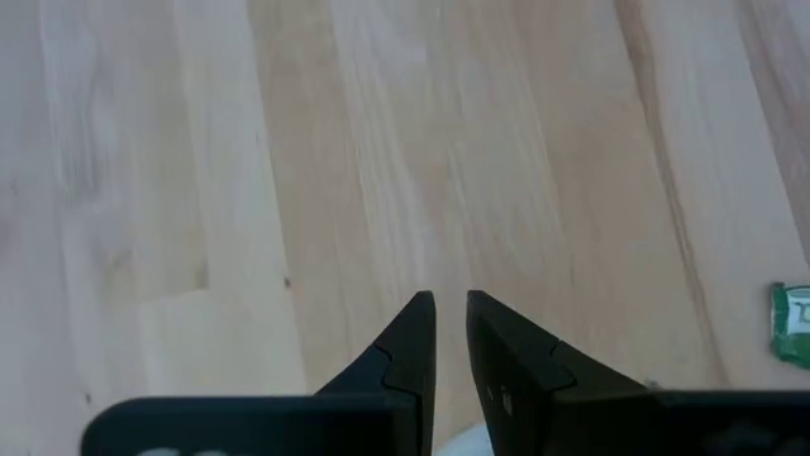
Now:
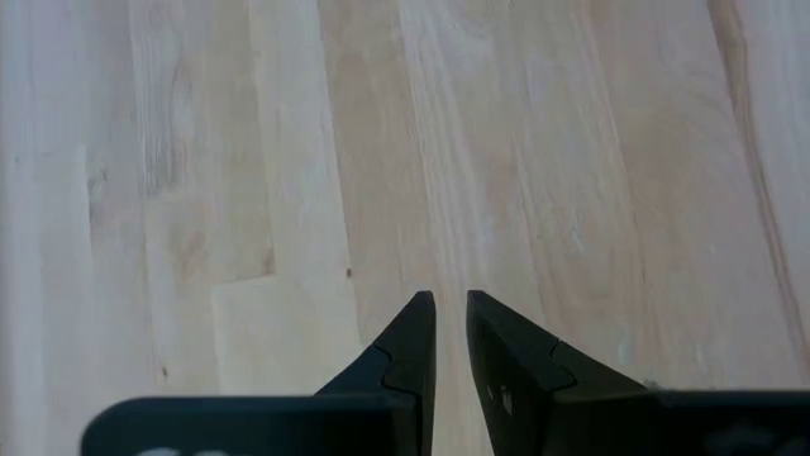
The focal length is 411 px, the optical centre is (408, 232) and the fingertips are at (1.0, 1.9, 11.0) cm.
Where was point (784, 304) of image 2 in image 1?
[693, 297]
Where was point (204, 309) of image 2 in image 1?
[131, 326]
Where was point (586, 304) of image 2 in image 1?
[520, 304]
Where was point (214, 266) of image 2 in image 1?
[142, 279]
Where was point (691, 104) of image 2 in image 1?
[608, 111]
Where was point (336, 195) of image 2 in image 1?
[271, 204]
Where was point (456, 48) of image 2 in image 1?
[389, 53]
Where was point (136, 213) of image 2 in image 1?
[51, 224]
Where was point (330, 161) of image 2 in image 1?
[265, 169]
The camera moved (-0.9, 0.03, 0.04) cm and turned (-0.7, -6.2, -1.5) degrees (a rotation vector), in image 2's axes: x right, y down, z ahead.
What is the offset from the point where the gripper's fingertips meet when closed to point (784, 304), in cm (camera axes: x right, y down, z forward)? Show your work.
Match in image 1: (693, 297)
Lens distortion: small
With the camera's turn undone = (693, 297) rotated by (0.7, 6.2, 1.5) degrees = (762, 306)
Parallax in x = 762 − 784 = -22 px
Pixels from centre = 762 − 408 = 354 px
Depth = (focal length × move right − pixels from centre × move ahead) / parallax = (411 × (-0.9) − 354 × 0.04) / (-22) = (-369.9 − 14.16) / (-22) = -384.06 / (-22) = 17.5 cm
Right of the camera ≈ 16.2 cm
Down from the camera ≈ 3.1 cm
From the fingertips = (right, down, depth) − fingertips = (16.2, 3.1, 17.5) − (1.0, 1.9, 11.0) = (15.2, 1.2, 6.5) cm
Between the fingers? no
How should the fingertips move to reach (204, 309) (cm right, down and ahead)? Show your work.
Match in image 1: (131, 326)
Lens distortion: small, but there's too little parallax to triangulate reliably
Depth ≈ 24.5 cm
Right of the camera = (x − centre x) × depth / focal length = (204 − 408) × 24.5 / 411 = -12.2 cm
Down from the camera = (y − centre y) × depth / focal length = (309 − 232) × 24.5 / 411 = 4.6 cm
From the fingertips = (right, down, depth) − fingertips = (-12.2, 4.6, 24.5) − (1.0, 1.9, 11.0) = (-13.2, 2.7, 13.5) cm
Between the fingers? no
